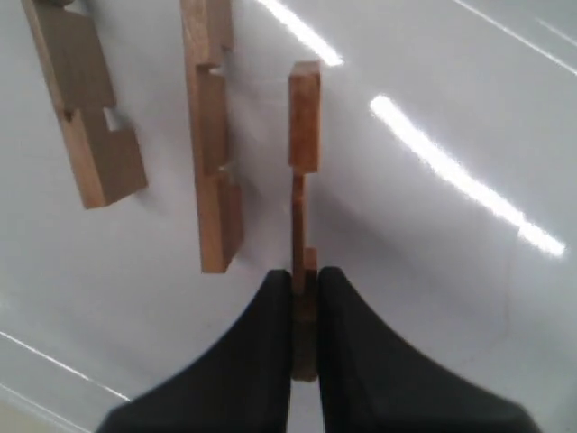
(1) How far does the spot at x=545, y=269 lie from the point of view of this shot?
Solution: ~5.3 inches
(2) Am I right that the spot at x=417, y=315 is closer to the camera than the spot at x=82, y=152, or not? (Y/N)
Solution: N
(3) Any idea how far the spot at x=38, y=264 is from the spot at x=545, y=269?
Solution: ~6.2 inches
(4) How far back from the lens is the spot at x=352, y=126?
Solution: ~5.1 inches
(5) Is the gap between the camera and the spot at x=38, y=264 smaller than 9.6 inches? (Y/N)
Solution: Y
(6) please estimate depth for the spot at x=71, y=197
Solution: ~5.5 inches
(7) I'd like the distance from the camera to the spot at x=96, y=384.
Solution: ~6.0 inches
